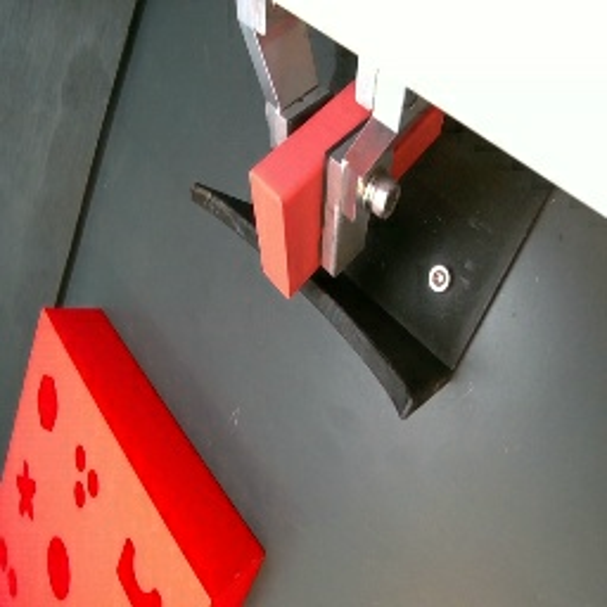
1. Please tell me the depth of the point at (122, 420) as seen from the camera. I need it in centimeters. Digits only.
25.9
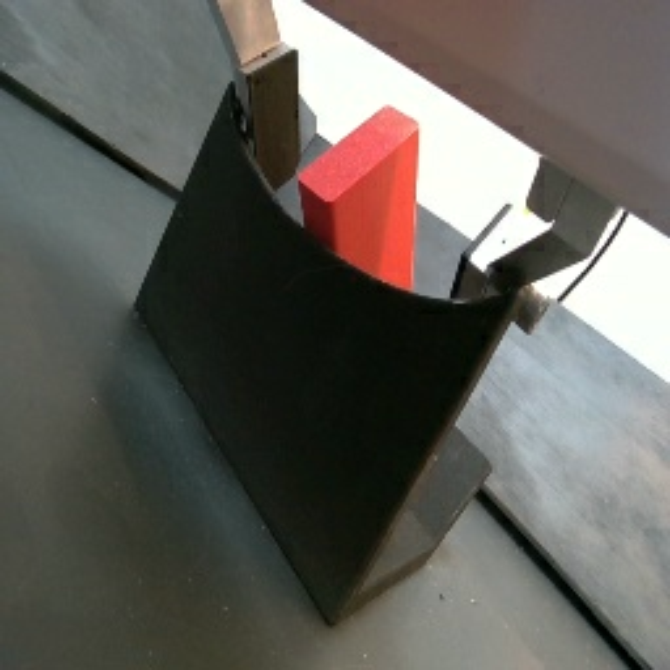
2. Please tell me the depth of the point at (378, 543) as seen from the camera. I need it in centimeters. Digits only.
9.9
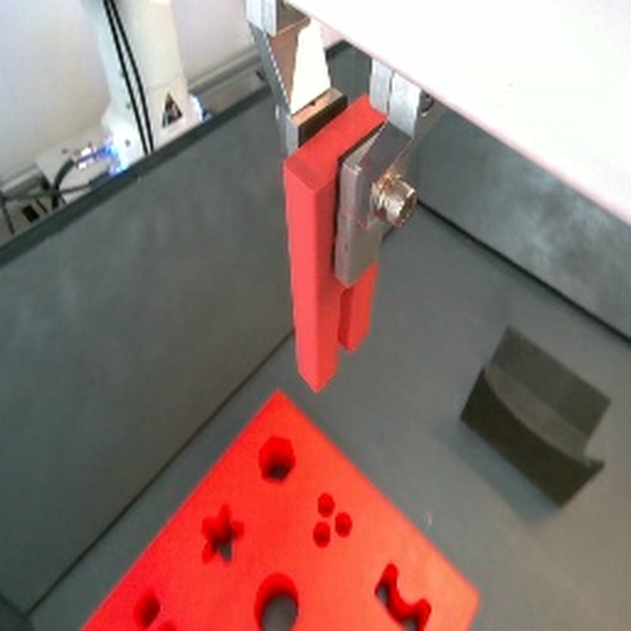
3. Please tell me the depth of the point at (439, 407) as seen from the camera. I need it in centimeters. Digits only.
45.7
